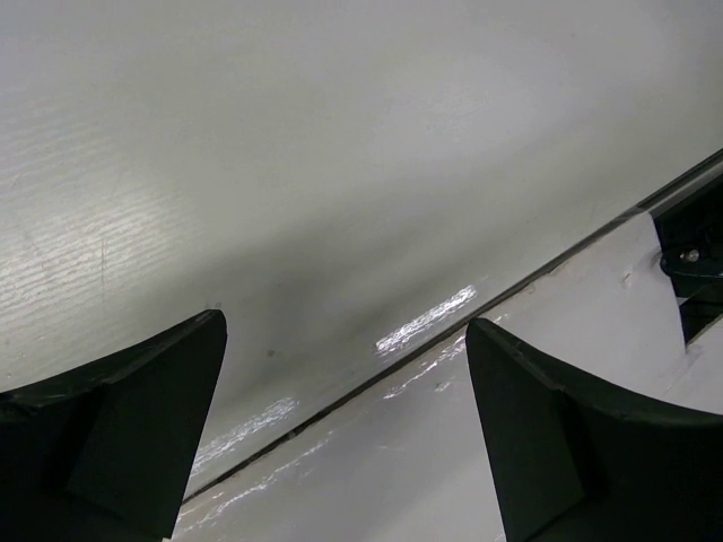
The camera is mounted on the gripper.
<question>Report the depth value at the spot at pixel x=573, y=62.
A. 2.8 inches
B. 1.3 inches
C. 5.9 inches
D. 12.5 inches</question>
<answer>D. 12.5 inches</answer>
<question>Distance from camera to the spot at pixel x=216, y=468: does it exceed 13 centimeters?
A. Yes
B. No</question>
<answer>A. Yes</answer>
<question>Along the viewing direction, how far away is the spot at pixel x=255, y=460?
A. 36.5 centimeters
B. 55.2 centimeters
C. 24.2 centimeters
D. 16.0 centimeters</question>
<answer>C. 24.2 centimeters</answer>
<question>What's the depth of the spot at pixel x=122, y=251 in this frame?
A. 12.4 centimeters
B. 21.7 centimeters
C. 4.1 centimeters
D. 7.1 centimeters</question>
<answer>B. 21.7 centimeters</answer>
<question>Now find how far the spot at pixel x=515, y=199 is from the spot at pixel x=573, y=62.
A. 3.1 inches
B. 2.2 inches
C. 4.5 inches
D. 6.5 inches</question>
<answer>C. 4.5 inches</answer>
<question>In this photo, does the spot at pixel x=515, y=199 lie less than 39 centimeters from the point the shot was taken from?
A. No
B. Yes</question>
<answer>B. Yes</answer>
